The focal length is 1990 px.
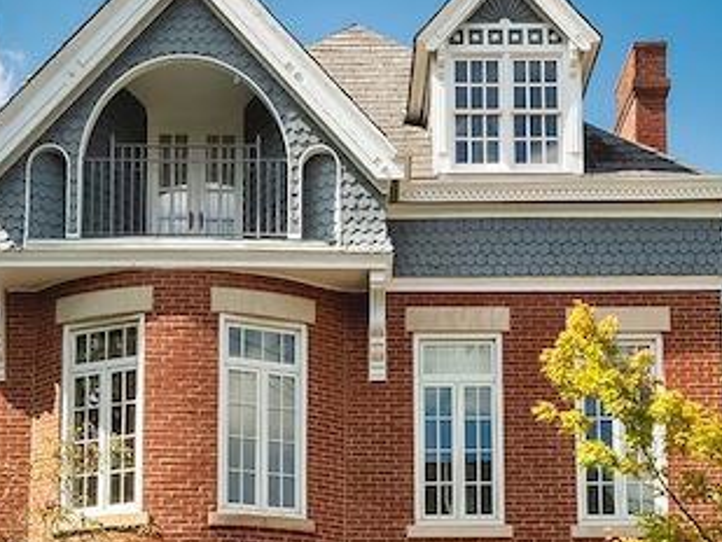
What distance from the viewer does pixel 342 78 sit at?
1086 inches

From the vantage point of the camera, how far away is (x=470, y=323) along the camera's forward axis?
23.8 meters

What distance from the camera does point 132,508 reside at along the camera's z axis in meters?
22.7

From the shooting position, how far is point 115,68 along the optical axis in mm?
23706

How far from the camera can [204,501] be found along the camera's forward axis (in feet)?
73.6

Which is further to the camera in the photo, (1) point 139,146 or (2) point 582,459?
(1) point 139,146

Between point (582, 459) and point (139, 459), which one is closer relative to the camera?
point (582, 459)

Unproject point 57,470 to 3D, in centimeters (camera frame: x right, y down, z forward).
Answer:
(-332, 218, 2171)

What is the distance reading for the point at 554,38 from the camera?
24745 millimetres

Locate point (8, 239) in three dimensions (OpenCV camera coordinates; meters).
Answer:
(-4.14, -0.37, 23.41)

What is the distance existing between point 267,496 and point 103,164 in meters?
4.56

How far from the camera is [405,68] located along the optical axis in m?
27.7

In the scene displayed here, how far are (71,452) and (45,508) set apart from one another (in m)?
0.98

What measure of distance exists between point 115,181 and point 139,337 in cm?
225

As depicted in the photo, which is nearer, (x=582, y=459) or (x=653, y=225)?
(x=582, y=459)

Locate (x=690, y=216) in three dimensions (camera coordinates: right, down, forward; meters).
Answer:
(3.96, -0.66, 23.97)

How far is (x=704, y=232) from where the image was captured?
23.9 meters

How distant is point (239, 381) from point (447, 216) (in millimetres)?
3246

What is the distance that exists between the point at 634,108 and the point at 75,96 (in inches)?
297

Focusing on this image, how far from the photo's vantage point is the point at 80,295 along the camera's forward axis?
23.4 meters

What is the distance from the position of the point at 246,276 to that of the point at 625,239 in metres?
4.59
